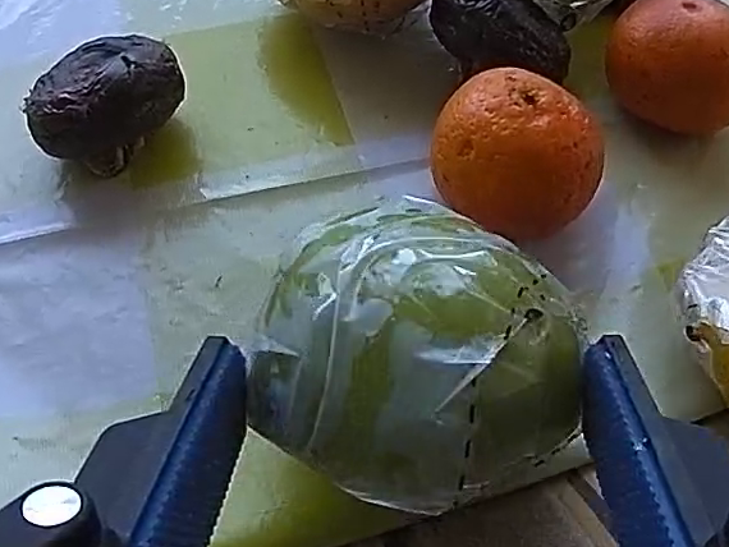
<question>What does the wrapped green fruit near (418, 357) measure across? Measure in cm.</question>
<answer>5.2</answer>
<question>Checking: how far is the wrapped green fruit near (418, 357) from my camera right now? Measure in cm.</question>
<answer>10.6</answer>
